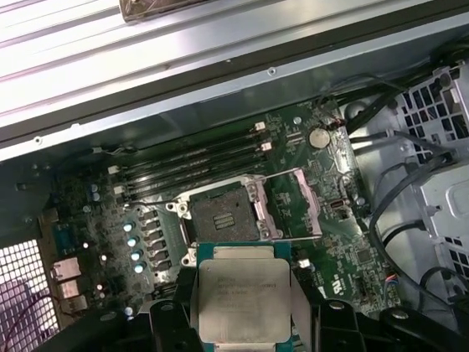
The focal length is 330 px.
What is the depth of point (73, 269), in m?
0.300
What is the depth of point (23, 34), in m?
0.371
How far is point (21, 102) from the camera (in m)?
0.364
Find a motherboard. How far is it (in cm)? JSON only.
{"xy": [273, 176], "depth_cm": 33.0}
